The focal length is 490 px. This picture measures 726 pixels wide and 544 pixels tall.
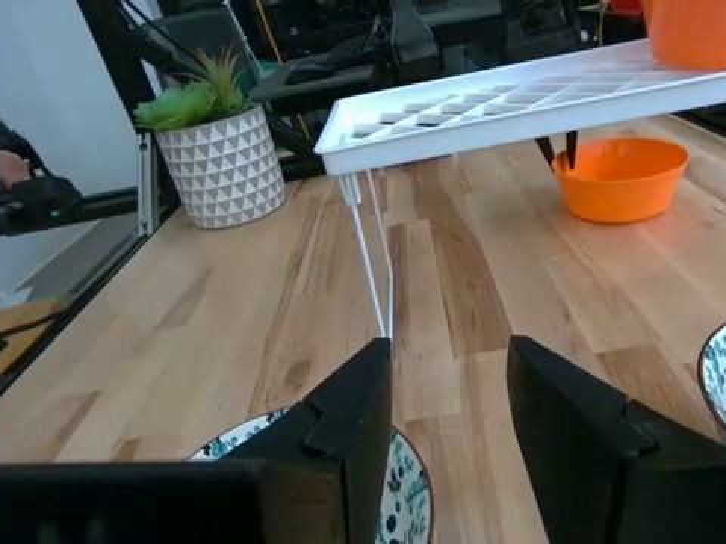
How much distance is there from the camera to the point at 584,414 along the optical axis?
6.6 cm

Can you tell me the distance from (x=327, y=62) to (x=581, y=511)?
4.455 ft

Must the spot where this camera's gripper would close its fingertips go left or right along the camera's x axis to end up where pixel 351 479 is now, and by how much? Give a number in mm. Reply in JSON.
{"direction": "left", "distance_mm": 22}

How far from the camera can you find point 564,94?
0.283 m

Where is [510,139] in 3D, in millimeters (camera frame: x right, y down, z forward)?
(77, -69, 248)

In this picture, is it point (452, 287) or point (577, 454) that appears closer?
point (577, 454)

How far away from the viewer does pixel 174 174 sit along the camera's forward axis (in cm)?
61.6

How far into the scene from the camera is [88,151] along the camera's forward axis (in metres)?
2.883

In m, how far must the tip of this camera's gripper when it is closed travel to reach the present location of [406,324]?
0.267

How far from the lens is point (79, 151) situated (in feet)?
9.332

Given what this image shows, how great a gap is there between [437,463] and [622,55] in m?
0.310

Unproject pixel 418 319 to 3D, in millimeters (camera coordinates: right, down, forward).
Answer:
(43, 37, 374)

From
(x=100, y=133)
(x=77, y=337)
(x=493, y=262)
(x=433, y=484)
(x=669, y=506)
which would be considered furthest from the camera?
(x=100, y=133)

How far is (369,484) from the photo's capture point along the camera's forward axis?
7.6cm

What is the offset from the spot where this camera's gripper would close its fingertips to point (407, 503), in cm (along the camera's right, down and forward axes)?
(-0.2, 7.6, 9.0)

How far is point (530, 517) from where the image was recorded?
218 mm

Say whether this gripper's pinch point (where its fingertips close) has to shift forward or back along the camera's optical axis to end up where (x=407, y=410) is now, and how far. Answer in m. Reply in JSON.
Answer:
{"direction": "forward", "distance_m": 0.189}

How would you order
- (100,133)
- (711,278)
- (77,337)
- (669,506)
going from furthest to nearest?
(100,133)
(77,337)
(711,278)
(669,506)

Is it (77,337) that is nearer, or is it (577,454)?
(577,454)

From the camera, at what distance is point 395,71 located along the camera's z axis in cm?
63.2

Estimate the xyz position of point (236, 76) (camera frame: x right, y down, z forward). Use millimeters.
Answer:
(-161, -252, 640)

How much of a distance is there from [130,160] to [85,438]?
122.72 inches

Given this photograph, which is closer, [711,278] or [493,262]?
[711,278]

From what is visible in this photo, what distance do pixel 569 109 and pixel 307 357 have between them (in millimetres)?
242

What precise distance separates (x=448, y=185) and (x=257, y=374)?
352 millimetres

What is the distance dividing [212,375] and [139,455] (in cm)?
7.3

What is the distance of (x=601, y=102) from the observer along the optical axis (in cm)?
23.6
